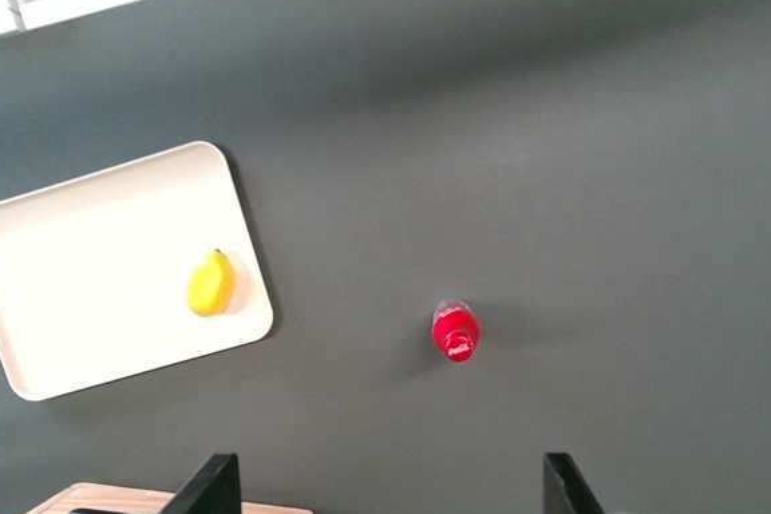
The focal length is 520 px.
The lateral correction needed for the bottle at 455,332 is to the right.
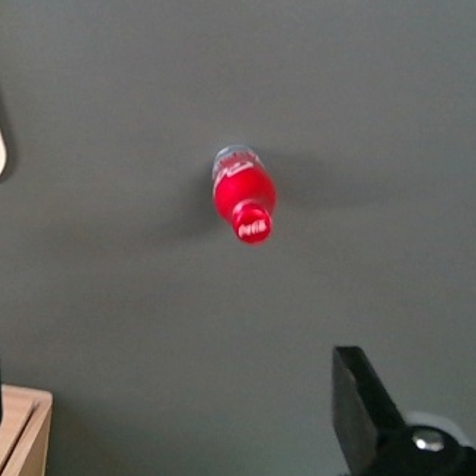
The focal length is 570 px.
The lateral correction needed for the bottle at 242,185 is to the right.
